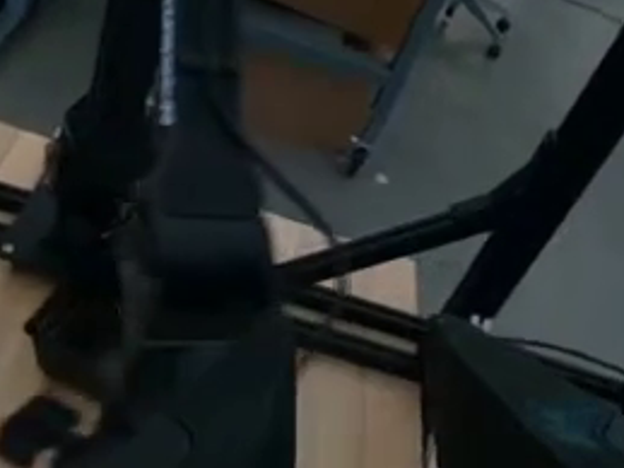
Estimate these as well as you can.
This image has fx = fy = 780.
estimated depth of the point at (x=514, y=112) (feet): 11.3
the point at (x=405, y=68) depth from viewpoint (feet): 7.9
dist the point at (x=405, y=68) to the point at (x=372, y=71) (feet): 0.3
nearer item, the point at (x=620, y=158) vs the point at (x=268, y=25): point at (x=268, y=25)
